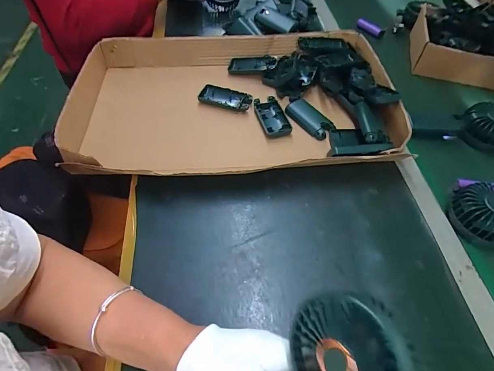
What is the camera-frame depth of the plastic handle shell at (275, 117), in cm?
54.7
